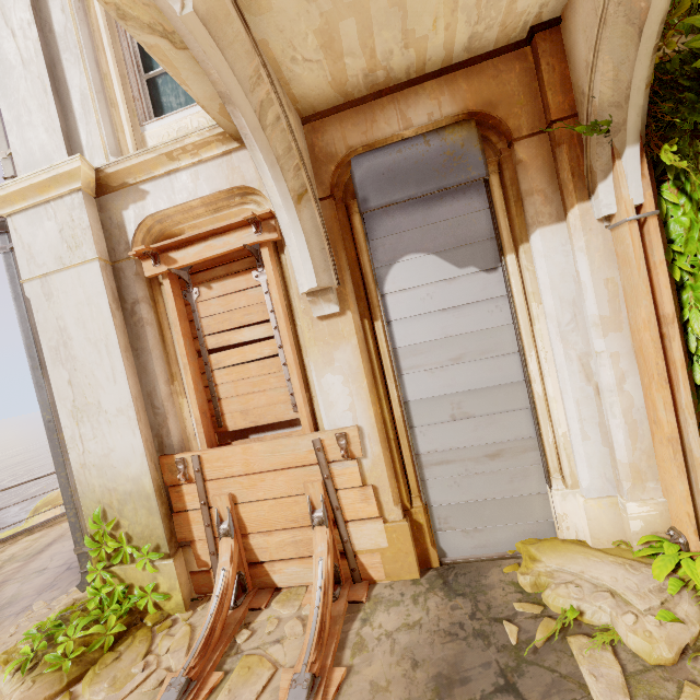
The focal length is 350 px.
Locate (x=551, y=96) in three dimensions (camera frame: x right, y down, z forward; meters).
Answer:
(1.65, -2.07, 2.86)

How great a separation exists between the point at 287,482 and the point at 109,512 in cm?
200

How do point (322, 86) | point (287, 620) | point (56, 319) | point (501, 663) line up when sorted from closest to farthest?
point (501, 663) < point (322, 86) < point (287, 620) < point (56, 319)

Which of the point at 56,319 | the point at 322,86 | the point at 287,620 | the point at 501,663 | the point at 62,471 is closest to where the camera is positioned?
the point at 501,663

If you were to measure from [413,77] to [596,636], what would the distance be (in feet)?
15.3

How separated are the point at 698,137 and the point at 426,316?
2550 millimetres

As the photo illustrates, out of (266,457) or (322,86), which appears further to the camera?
(266,457)

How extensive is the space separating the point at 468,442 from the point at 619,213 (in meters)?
2.30

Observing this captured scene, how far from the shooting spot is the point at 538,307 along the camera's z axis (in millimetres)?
3191

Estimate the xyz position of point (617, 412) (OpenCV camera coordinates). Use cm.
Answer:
(225, 53, 294)

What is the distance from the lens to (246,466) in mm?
3668

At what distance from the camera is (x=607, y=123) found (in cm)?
250

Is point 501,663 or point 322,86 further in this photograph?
point 322,86

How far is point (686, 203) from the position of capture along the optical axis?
2729 millimetres

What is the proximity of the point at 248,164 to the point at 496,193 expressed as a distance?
2.40m

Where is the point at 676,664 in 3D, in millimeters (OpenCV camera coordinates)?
(2055, 1979, 2203)

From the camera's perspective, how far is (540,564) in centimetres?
304

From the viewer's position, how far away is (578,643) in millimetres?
2441

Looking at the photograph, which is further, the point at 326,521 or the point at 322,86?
the point at 326,521

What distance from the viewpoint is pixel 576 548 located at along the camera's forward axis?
10.2ft

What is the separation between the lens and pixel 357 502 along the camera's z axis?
348cm

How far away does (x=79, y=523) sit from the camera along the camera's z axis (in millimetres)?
4082

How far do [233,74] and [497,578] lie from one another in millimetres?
4461
